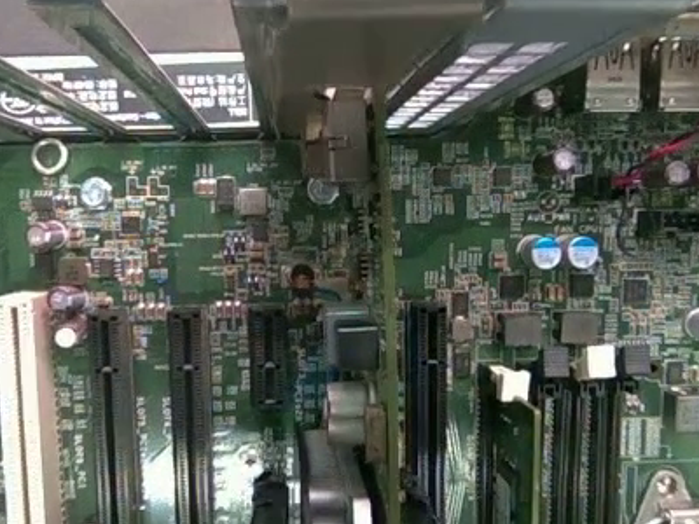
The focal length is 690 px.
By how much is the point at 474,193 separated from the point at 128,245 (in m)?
0.091

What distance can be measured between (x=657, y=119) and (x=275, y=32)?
0.454 ft

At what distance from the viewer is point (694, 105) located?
0.561ft

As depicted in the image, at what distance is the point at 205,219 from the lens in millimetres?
176

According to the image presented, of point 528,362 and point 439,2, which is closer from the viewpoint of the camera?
point 439,2

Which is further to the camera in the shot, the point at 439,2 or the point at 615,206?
the point at 615,206

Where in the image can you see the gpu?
(383, 386)

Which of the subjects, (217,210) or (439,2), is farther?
(217,210)

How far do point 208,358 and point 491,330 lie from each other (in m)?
0.075

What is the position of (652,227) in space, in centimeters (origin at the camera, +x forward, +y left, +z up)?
(17.9, -7.6, 0.8)

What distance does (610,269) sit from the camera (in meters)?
0.188

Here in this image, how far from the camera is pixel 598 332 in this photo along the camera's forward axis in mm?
188

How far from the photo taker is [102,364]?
0.563 feet

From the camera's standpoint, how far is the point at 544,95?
0.170 m

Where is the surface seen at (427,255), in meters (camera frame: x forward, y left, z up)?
(0.182, -0.020, 0.001)

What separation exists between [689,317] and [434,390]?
0.073 m

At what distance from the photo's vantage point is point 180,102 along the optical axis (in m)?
0.131

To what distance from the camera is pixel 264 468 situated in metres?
0.181

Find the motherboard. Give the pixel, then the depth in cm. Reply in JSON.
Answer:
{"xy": [179, 226], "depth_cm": 17.6}
